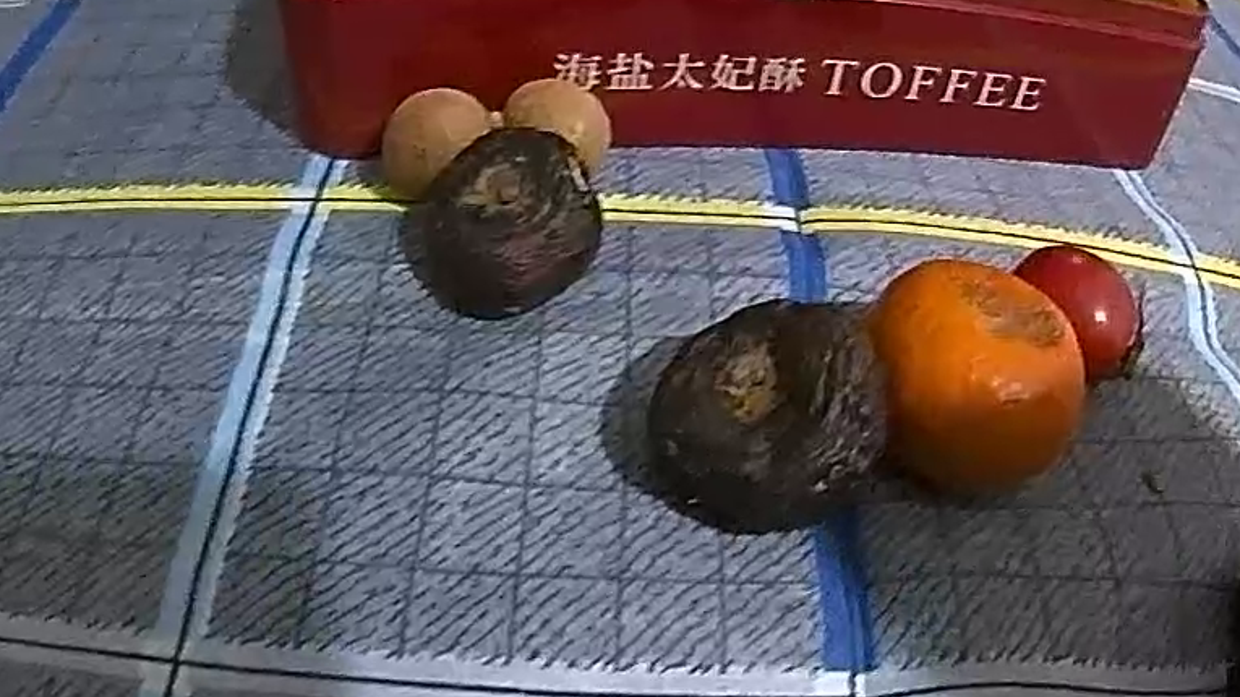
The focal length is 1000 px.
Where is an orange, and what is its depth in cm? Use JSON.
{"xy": [984, 378], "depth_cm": 14.5}
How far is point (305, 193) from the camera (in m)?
0.212
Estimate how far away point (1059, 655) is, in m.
0.145
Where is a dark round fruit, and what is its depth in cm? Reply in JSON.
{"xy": [769, 422], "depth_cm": 14.5}
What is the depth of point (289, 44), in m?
0.200
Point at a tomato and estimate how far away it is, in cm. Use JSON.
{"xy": [1075, 274], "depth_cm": 16.4}
